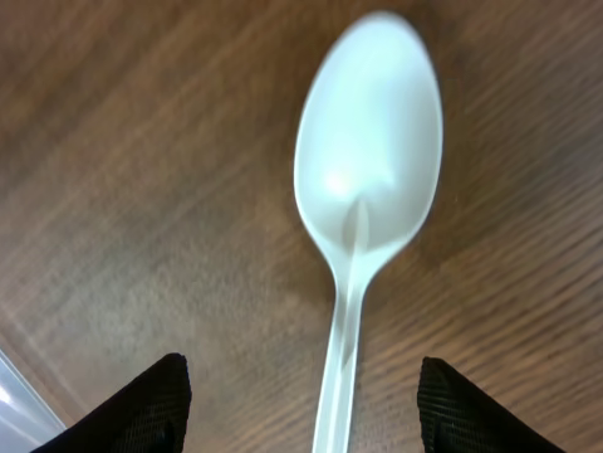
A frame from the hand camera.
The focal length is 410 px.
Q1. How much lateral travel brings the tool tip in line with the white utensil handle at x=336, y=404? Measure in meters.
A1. Right: 0.011 m

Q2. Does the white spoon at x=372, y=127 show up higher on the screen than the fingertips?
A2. Yes

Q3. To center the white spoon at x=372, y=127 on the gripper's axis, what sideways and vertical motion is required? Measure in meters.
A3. Right: 0.018 m, up: 0.050 m

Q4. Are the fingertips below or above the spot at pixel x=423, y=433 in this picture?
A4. Above

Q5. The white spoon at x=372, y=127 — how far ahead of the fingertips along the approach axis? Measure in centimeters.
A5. 3.6 cm

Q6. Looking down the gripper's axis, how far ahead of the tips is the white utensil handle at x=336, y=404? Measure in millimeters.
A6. 24 mm

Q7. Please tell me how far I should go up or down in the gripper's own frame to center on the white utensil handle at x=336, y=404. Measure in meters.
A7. Down: 0.037 m

